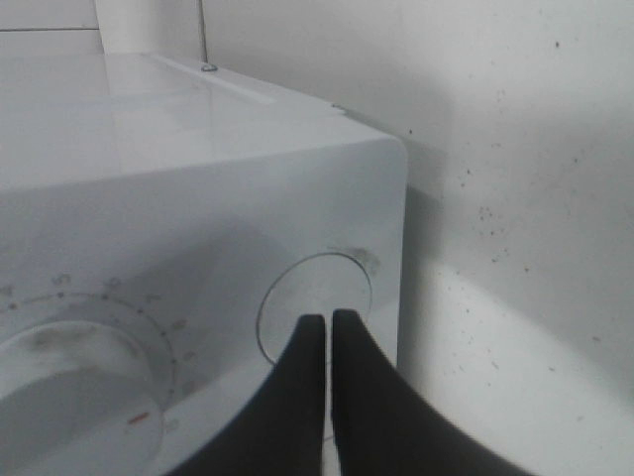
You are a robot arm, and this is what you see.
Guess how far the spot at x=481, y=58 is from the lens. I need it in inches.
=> 5.0 inches
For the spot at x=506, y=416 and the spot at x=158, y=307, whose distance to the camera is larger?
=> the spot at x=506, y=416
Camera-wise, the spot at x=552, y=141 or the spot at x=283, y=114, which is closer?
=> the spot at x=552, y=141
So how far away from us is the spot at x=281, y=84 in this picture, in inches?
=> 9.3 inches
